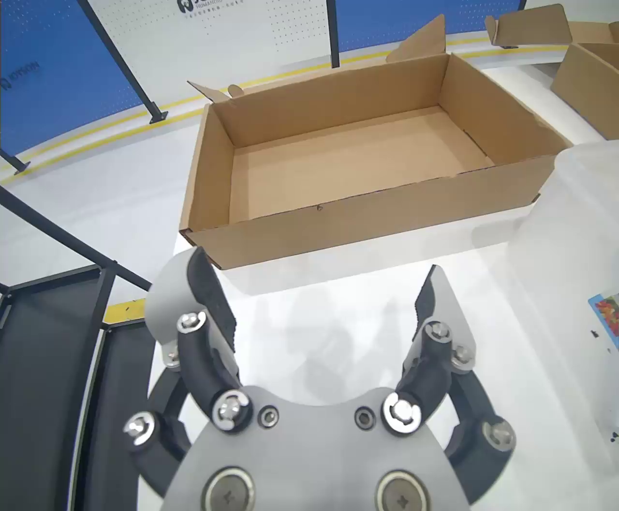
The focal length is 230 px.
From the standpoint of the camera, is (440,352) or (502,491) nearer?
(440,352)

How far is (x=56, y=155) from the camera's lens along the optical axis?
166.9cm

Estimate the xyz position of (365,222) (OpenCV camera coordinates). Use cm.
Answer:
(5.3, -2.9, 19.6)

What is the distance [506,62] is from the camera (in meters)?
1.448

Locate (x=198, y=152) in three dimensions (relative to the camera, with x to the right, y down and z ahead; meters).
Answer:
(-0.102, -0.102, 0.223)

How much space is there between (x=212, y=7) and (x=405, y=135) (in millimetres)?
1597

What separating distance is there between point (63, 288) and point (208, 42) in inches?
61.79

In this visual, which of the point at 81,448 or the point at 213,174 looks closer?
the point at 213,174

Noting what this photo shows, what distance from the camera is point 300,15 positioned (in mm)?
1248

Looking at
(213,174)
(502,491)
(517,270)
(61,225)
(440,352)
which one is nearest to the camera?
(440,352)

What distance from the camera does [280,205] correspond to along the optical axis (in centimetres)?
26.7

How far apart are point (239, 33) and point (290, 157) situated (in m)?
1.573

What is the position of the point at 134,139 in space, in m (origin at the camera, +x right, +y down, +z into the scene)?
(-1.243, -0.861, 1.629)

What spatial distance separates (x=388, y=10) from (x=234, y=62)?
98.4 centimetres

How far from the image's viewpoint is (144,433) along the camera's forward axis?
0.063m

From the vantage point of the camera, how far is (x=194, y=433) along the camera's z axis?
0.522ft

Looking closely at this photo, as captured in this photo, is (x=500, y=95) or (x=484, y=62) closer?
(x=500, y=95)

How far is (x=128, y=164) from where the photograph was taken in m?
1.480

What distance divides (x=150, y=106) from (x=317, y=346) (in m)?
2.053

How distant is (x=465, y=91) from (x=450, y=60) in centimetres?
5.1

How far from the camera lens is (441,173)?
0.842 ft

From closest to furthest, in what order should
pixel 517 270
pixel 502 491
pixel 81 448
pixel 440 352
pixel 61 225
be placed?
pixel 440 352, pixel 502 491, pixel 517 270, pixel 81 448, pixel 61 225

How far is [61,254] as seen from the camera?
1.174m
